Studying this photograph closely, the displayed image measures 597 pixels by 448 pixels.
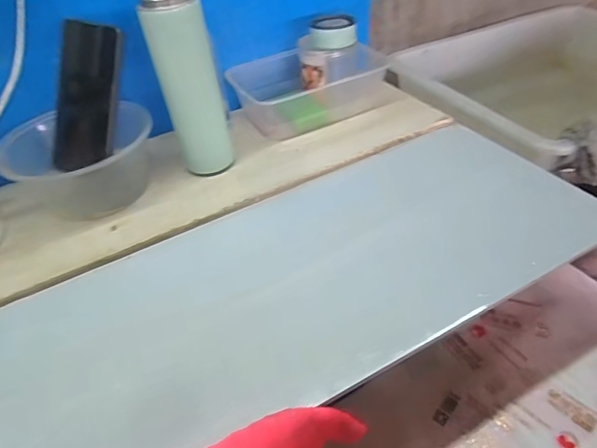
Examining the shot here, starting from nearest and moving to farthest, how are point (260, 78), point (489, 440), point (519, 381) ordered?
point (489, 440) → point (519, 381) → point (260, 78)

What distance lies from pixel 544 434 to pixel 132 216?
0.475m

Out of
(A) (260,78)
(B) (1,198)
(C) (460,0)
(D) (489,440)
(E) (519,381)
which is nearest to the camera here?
(D) (489,440)

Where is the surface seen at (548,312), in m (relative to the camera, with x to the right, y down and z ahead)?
(0.288, 0.101, 0.494)

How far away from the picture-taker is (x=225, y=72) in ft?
1.977

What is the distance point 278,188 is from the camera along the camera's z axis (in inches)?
19.99

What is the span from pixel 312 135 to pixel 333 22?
0.156m

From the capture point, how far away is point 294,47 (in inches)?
25.22

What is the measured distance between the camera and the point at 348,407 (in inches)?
16.85

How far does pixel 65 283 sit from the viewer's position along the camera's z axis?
453 millimetres

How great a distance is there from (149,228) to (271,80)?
0.304m

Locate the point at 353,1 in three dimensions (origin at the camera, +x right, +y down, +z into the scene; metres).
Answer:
(0.084, -0.338, 0.653)

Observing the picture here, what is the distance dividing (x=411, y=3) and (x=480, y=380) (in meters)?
0.602

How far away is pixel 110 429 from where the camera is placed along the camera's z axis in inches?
17.48

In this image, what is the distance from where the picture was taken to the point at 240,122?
613 mm

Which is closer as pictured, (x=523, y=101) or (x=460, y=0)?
(x=460, y=0)

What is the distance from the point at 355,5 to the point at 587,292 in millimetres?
508

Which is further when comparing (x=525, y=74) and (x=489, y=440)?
(x=525, y=74)

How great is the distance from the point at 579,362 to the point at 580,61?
2.085 feet

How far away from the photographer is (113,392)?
1.513 ft

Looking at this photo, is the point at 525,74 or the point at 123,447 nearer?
the point at 123,447

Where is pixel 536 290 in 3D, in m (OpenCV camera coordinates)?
(0.281, 0.079, 0.507)

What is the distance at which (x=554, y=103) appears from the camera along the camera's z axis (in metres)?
0.866
